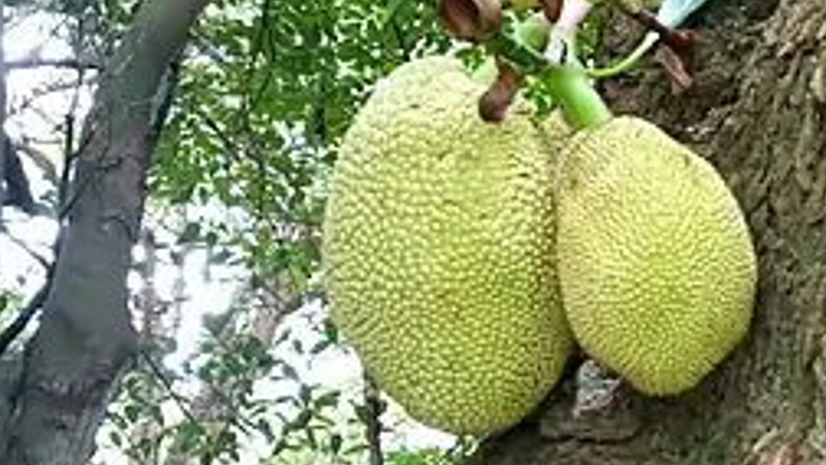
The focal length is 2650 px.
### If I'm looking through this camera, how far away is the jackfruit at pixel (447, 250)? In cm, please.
230.1 centimeters

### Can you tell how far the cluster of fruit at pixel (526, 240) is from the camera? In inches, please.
91.4 inches

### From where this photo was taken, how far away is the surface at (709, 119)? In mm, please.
2526 millimeters

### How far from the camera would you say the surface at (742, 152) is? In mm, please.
2476 millimeters

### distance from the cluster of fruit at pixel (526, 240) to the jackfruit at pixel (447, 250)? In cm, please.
7.0 centimeters

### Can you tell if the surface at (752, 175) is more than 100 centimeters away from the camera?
Yep

